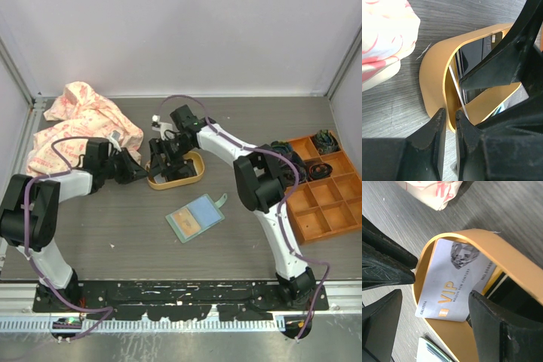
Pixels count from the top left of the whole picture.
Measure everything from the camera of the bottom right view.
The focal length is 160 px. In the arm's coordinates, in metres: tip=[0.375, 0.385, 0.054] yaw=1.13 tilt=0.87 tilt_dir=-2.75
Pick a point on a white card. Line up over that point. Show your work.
White card: at (449, 283)
Going straight down, the gripper lands at: (434, 293)
Gap right in the image ≈ 0.012 m
Gap up in the image ≈ 0.011 m
Image right, in the arm's axes = (cos(yaw), sin(yaw)) = (cos(1.13), sin(1.13)) = (0.427, 0.904)
Image up, in the arm's axes = (-sin(yaw), cos(yaw)) = (-0.904, 0.427)
Move = gap right * image right + gap up * image up = 0.012 * (0.427, 0.904) + 0.011 * (-0.904, 0.427) = (-0.005, 0.016) m
Target = tip + move = (0.375, 0.385) + (-0.005, 0.016) = (0.370, 0.401) m
Distance to move = sqrt((-0.005)^2 + 0.016^2) = 0.017 m
Lined up to begin with (within 0.02 m)? 0.017 < 0.02, so yes
